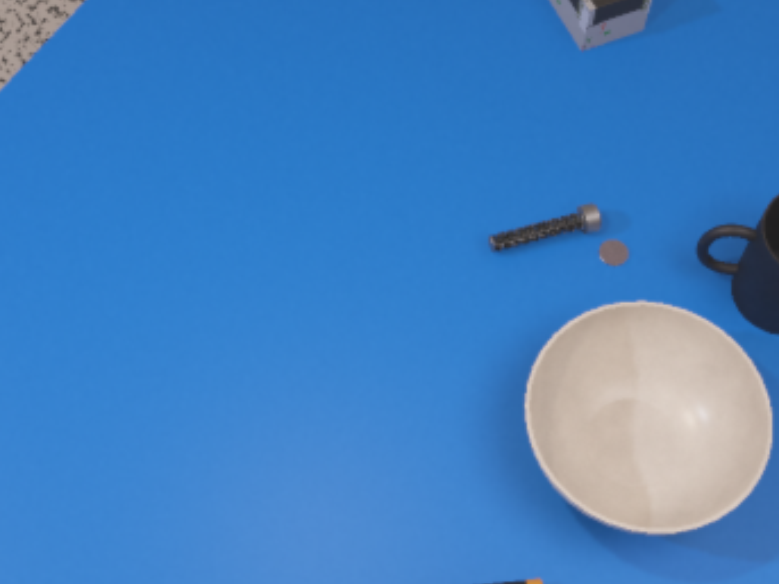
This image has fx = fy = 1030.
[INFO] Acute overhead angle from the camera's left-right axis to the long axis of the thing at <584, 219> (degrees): 16 deg
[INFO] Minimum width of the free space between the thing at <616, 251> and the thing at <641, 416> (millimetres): 86 mm
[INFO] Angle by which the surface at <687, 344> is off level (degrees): 64 deg
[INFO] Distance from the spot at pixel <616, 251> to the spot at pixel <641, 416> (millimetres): 153 mm
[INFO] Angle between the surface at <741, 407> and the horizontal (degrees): 64 deg
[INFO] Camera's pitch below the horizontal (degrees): 62 deg
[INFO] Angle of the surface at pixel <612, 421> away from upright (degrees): 90 deg
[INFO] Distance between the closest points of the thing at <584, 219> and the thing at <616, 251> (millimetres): 11 mm
